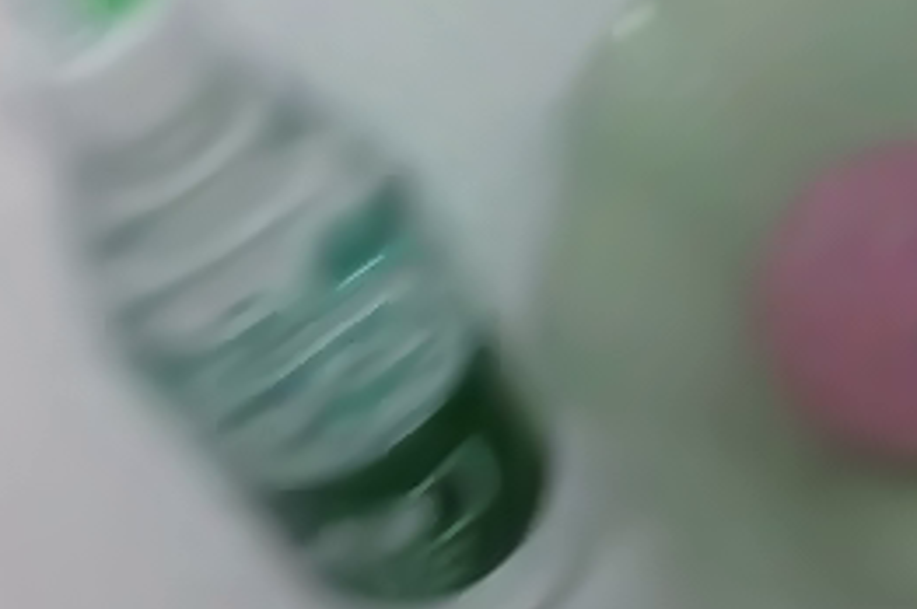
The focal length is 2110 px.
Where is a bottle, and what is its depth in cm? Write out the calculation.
Position in the image: (278, 292)
Edge pixels: (163, 401), (407, 190)
Size in pixels = sqrt((407 - 163)^2 + (401 - 190)^2) = 323 px
True size: about 5.4 cm
Distance from the camera = focal length * true size / size in pixels = 2110 * 5.4 / 323 = 35.3 cm
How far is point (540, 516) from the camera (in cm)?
41.7
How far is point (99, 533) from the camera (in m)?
0.467
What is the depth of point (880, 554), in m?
0.423
